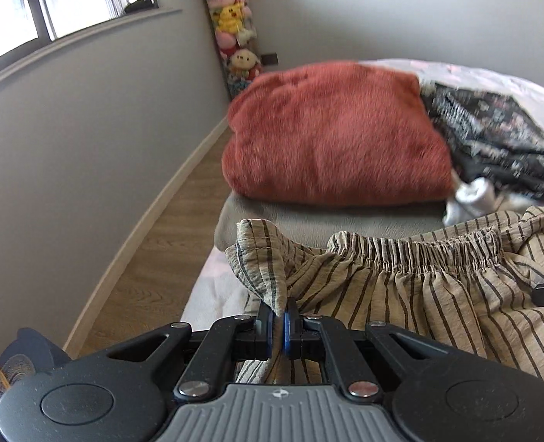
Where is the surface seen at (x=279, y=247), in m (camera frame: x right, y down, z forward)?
(0.004, 0.013, 0.147)

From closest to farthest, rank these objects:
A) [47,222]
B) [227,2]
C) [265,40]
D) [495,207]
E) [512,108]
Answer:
[495,207] < [512,108] < [47,222] < [227,2] < [265,40]

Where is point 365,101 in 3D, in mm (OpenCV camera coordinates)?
(102, -133, 290)

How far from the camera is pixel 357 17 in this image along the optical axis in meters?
1.367

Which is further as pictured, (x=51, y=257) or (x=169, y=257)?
(x=169, y=257)

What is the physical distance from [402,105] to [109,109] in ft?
3.471

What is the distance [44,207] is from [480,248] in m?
1.041

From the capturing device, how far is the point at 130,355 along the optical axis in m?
0.072

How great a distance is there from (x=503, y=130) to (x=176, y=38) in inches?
58.79

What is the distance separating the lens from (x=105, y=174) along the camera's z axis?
96.2 cm

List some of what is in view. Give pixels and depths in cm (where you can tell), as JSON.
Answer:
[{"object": "folded rust-red garment", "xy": [336, 132], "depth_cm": 28.6}, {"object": "bed", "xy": [529, 90]}]

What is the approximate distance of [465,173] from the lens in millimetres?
242

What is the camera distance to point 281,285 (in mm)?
134

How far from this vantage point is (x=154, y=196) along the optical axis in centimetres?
124.2

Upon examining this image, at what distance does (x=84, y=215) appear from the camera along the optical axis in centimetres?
87.9

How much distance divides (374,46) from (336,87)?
1.565m

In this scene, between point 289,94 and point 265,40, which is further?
point 265,40

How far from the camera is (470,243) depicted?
18.8cm
